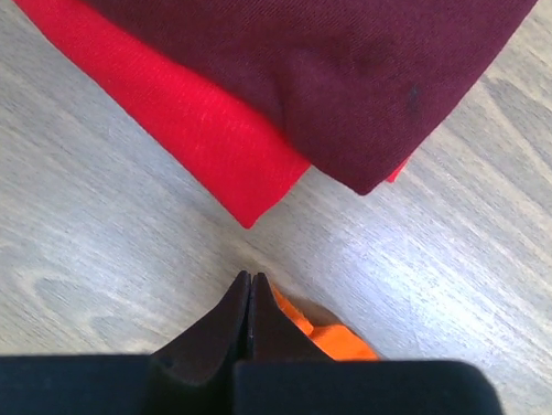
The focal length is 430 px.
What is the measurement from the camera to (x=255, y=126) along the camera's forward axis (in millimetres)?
143

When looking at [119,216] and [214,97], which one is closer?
[214,97]

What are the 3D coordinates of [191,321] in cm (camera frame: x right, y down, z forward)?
(-3.4, 4.6, 17.1)

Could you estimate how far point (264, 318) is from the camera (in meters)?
0.101

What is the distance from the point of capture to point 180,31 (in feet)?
0.402

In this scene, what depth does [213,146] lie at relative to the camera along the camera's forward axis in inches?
5.71

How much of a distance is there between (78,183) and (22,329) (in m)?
0.064

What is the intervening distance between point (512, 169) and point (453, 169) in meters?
0.024

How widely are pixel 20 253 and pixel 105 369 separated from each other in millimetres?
156

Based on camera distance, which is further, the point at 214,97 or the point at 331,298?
the point at 331,298

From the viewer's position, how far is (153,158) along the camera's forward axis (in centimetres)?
16.2

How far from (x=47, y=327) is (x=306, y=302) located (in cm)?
10.4

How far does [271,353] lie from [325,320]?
98 millimetres

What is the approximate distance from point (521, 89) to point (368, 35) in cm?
8.8

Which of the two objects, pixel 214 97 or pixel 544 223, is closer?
pixel 214 97

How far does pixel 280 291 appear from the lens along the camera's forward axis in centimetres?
17.2

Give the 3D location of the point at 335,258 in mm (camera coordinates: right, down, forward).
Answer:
(24, 21, 172)

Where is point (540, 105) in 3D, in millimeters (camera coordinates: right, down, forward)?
(102, -39, 169)

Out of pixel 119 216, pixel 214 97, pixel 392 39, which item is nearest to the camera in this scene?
pixel 392 39

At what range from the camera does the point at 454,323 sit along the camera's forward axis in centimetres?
17.9

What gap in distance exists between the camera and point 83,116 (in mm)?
158

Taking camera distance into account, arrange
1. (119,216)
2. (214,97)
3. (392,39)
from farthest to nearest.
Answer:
(119,216) > (214,97) > (392,39)

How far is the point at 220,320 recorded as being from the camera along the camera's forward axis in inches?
3.94
